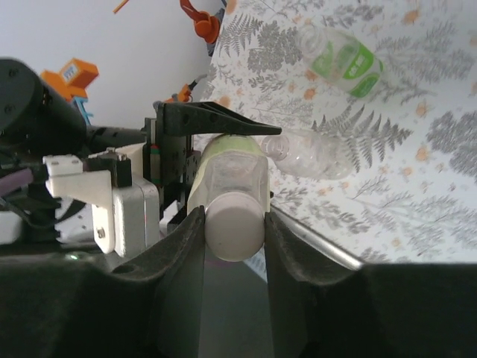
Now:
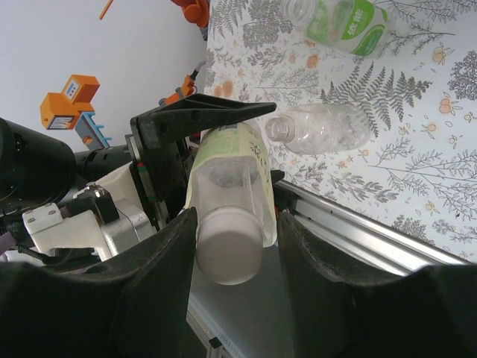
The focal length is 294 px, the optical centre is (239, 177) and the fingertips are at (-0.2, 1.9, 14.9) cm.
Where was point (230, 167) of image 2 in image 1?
[244, 161]
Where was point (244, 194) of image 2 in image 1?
[252, 185]
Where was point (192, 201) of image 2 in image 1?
[202, 186]
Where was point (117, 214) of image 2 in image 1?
[131, 181]
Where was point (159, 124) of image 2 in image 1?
[183, 114]
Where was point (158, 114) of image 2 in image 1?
[184, 106]
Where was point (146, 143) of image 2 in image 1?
[167, 128]
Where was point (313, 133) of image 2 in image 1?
[303, 157]
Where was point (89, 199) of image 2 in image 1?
[110, 160]
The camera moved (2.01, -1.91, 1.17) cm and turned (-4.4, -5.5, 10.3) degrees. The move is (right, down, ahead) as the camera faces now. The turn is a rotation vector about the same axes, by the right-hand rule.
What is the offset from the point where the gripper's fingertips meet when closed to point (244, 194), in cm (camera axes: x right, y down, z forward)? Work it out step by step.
Same point in image 1: (252, 185)
Lens distortion: small
Without the rotation = (252, 185) rotated by (4.4, 5.5, -10.3) degrees = (280, 157)
Parallax in y = 157 − 194 = -37 px
Pixels from centre = 157 − 177 = -20 px
Depth = (focal length × move down − pixels from centre × move ahead) / parallax = (294 × (-1.91) − (-20) × 1.17) / (-37) = (-561.54 − (-23.4)) / (-37) = -538.14 / (-37) = 14.5 cm
Right of the camera = (x − centre x) × depth / focal length = (244 − 239) × 14.5 / 294 = 0.2 cm
Down from the camera = (y − centre y) × depth / focal length = (194 − 177) × 14.5 / 294 = 0.8 cm
Offset = (right, down, depth) − fingertips = (0.2, 0.8, 14.5) − (-0.2, 1.9, 14.9) = (0.4, -1.1, -0.4) cm
If I closed now, would that point be between the fingertips? maybe
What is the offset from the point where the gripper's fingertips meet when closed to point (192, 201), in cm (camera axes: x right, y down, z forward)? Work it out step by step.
Same point in image 1: (202, 186)
Lens distortion: small
Without the rotation = (202, 186) rotated by (4.4, 5.5, -10.3) degrees = (230, 167)
Parallax in x = 230 − 192 = 38 px
Pixels from centre = 230 − 239 = -9 px
Depth = (focal length × move right − pixels from centre × move ahead) / parallax = (294 × 2.01 − (-9) × 1.17) / 38 = (590.94 − (-10.53)) / 38 = 601.47 / 38 = 15.8 cm
Right of the camera = (x − centre x) × depth / focal length = (192 − 239) × 15.8 / 294 = -2.5 cm
Down from the camera = (y − centre y) × depth / focal length = (201 − 177) × 15.8 / 294 = 1.3 cm
Offset = (right, down, depth) − fingertips = (-2.5, 1.3, 15.8) − (-0.2, 1.9, 14.9) = (-2.3, -0.6, 0.9) cm
If I closed now, would that point be between the fingertips? maybe
